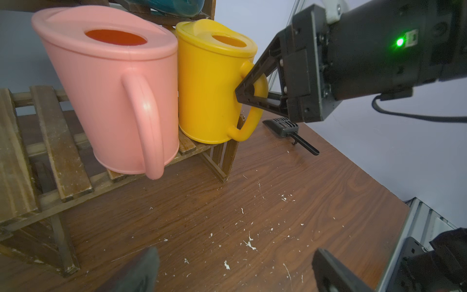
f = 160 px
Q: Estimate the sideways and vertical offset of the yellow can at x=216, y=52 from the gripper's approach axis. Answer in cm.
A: Move the gripper 1.8 cm to the left and 10.3 cm up.
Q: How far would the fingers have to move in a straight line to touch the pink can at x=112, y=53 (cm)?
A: The pink can at x=112, y=53 is 13.9 cm away.
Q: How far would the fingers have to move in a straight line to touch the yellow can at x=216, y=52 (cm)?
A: The yellow can at x=216, y=52 is 17.4 cm away.
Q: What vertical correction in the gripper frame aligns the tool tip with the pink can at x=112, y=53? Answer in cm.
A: In the gripper frame, the vertical correction needed to align with the pink can at x=112, y=53 is 9.7 cm up.
